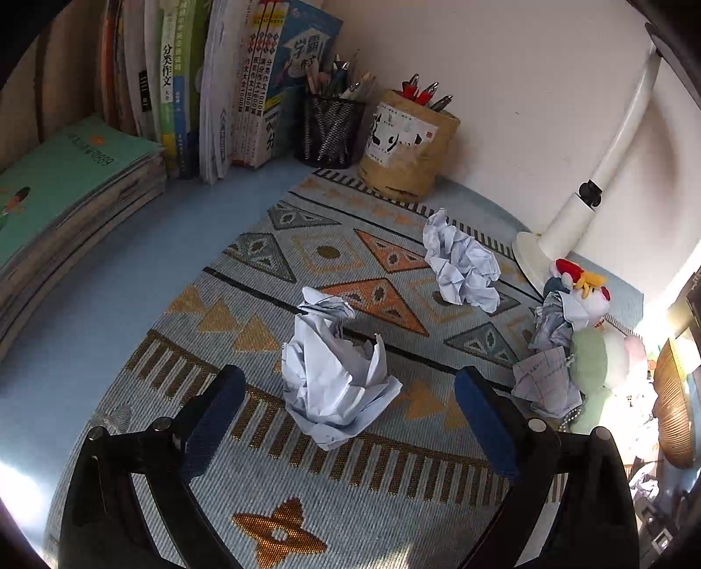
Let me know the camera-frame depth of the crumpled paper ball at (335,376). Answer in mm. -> About 95 mm.
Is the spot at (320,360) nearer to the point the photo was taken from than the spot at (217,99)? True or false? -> True.
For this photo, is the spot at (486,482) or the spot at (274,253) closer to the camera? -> The spot at (486,482).
